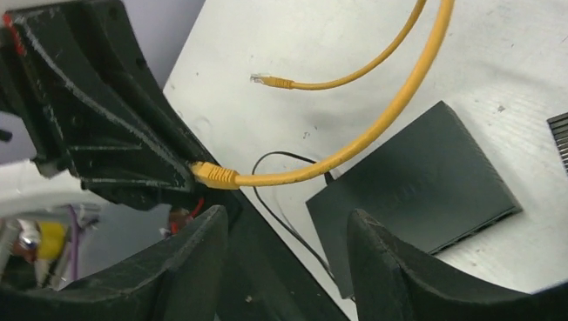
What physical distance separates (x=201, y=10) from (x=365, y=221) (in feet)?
2.063

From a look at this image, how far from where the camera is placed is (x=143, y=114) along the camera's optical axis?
22.6 centimetres

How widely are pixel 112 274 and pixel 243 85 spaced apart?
468mm

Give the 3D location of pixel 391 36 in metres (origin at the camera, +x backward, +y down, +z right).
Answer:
(-0.375, -0.123, 0.107)

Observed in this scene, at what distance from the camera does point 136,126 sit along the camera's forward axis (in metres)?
0.214

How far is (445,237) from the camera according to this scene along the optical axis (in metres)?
0.274

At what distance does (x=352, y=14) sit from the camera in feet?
1.367

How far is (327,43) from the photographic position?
1.423ft

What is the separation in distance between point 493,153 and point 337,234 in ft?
0.475

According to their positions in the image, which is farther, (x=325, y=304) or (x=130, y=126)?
(x=325, y=304)

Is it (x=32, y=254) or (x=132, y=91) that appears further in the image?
(x=32, y=254)

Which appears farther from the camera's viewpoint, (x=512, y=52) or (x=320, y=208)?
(x=320, y=208)

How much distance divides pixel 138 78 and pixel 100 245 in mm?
623

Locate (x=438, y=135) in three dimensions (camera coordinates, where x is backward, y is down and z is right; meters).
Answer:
(-0.294, -0.020, 0.122)

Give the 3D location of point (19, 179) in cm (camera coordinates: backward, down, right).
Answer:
(-43.8, 2.2, -30.4)

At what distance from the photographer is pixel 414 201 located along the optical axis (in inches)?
11.68

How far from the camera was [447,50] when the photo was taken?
330 mm

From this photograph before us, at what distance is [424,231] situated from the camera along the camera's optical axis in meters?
0.286

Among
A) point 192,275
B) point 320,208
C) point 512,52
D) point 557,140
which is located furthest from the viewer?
point 320,208

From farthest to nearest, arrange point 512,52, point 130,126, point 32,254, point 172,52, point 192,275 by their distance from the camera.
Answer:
point 32,254 > point 172,52 > point 512,52 > point 130,126 > point 192,275

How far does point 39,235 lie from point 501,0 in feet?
3.220

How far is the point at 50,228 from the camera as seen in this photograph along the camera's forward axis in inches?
35.09

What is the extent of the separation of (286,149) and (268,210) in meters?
0.074
